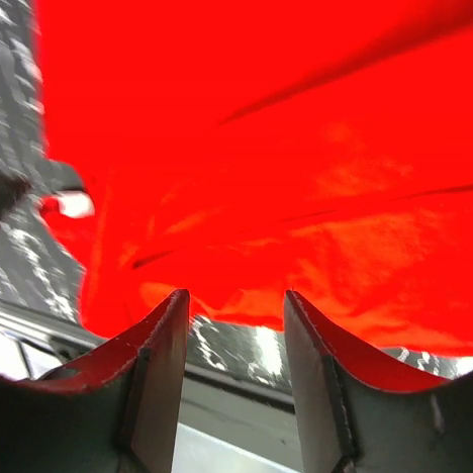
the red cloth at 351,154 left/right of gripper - Right
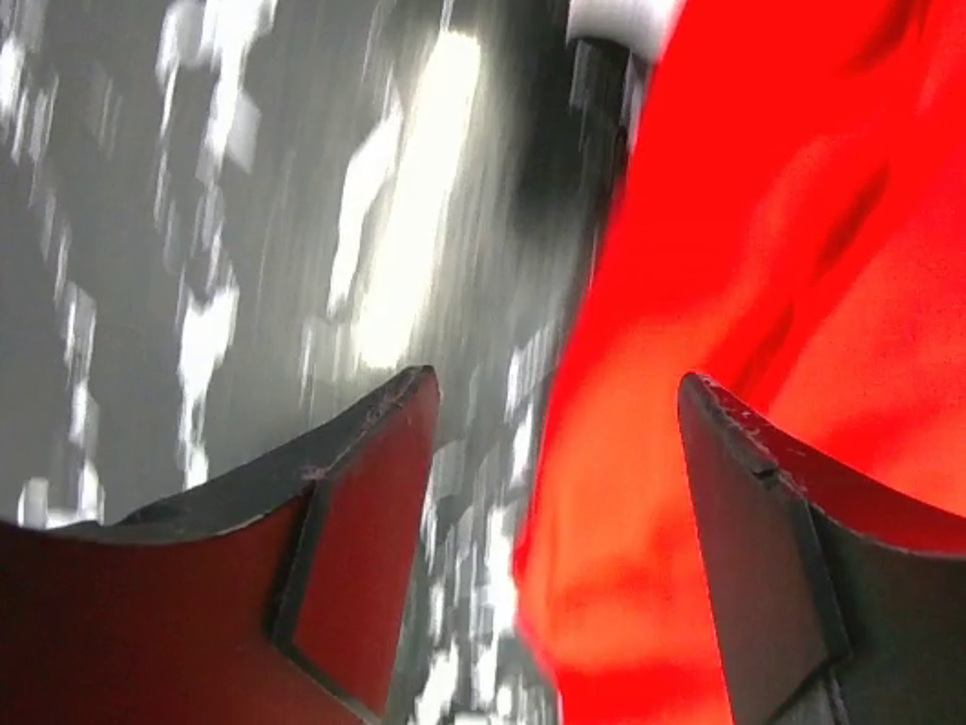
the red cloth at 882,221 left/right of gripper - Right
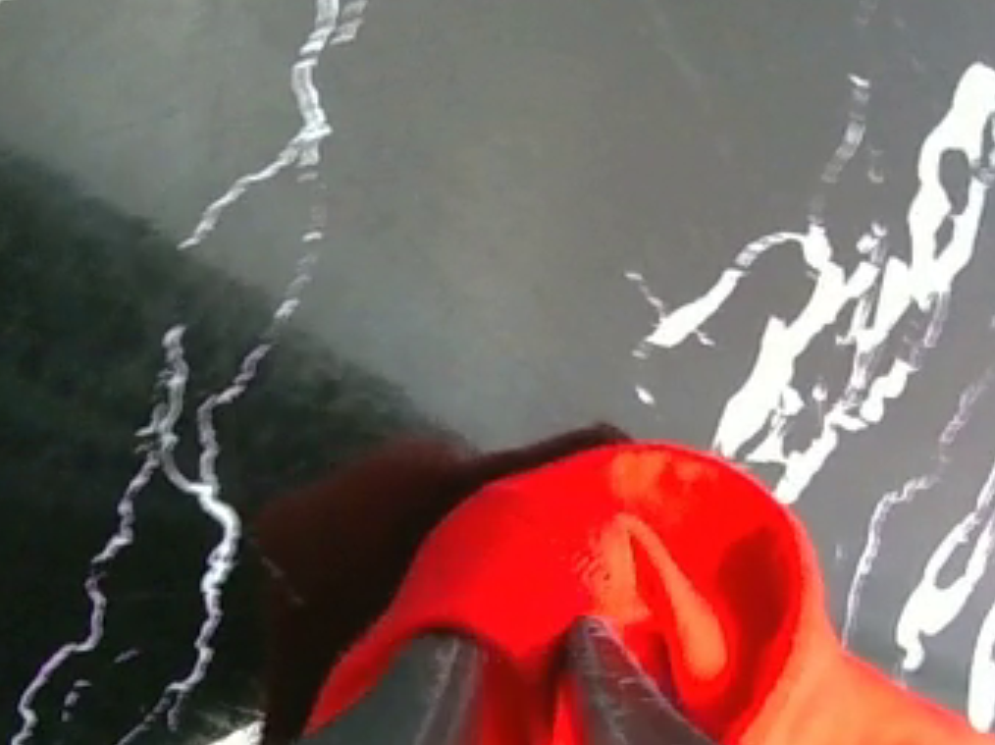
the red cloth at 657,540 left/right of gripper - Right
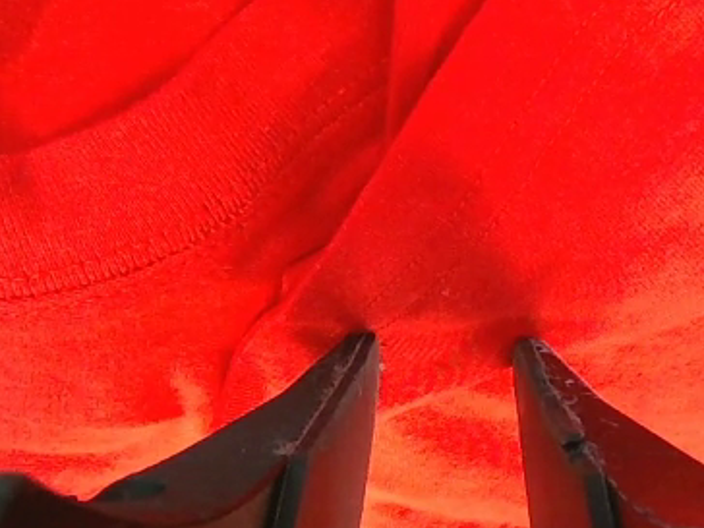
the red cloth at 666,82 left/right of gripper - Right
